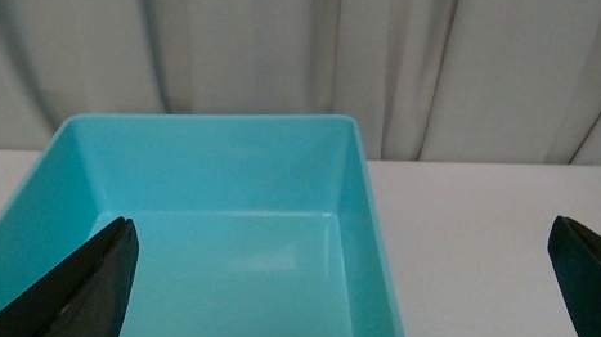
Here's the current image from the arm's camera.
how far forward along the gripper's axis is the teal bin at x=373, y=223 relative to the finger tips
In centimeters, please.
Approximately 15.7 cm

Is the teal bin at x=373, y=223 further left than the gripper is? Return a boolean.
False

